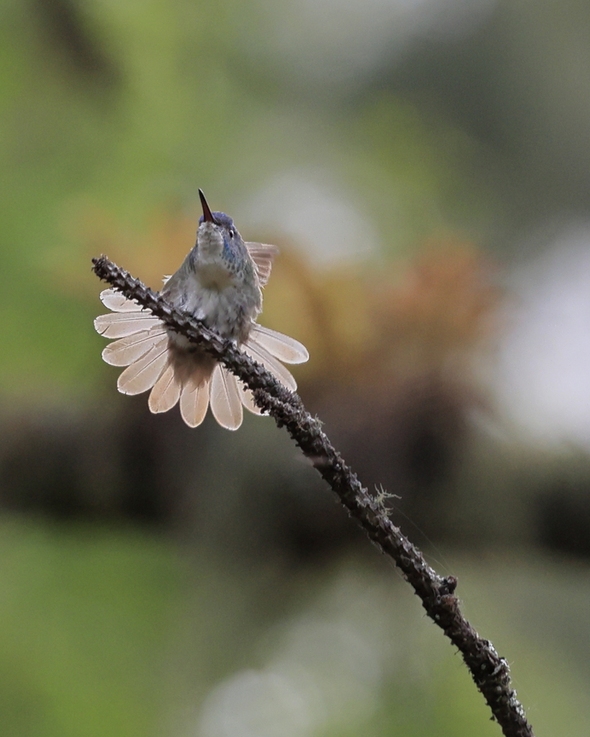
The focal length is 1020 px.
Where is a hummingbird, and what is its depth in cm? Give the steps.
Position in the image: (220, 309)
Endpoints: (154, 410), (251, 242)
Apparent size = √((251 − 154)² + (410 − 242)²) = 194 px
Actual size ≈ 5.9 cm
Depth = focal length × actual size ÷ apparent size = 1020 × 5.9 ÷ 194 = 31.0 cm
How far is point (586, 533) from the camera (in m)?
0.374
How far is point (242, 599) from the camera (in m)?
0.383
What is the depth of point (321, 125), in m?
0.451
